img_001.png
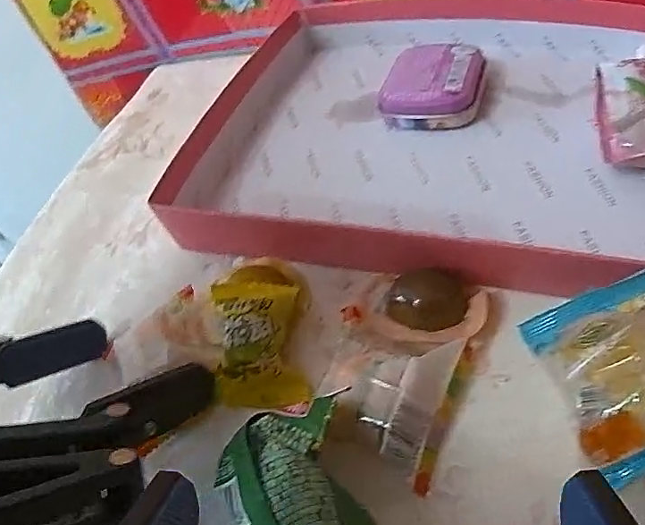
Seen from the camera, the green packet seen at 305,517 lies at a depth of 5.0 inches.
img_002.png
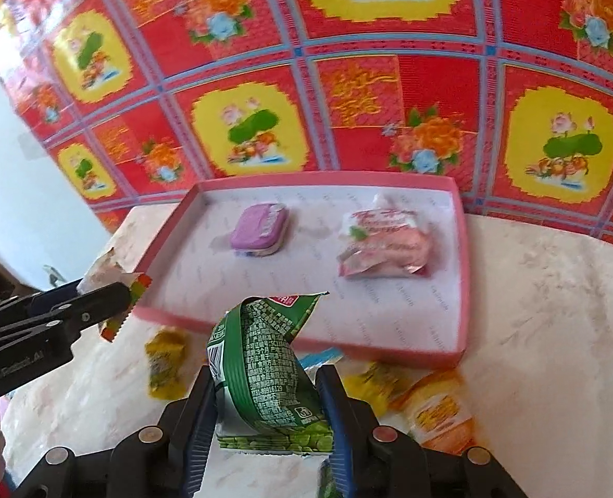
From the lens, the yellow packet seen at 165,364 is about 8.3 inches away.
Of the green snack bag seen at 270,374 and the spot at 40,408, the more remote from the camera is the spot at 40,408.
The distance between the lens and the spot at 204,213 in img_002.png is 14.2 inches.
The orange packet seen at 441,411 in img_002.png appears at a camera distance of 5.9 inches.
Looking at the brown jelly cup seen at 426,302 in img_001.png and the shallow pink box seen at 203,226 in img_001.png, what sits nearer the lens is the brown jelly cup.
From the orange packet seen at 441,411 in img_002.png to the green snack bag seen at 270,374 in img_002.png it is 4.7 inches.
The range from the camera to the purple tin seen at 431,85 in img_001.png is 9.7 inches.
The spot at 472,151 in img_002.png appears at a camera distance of 9.5 inches.
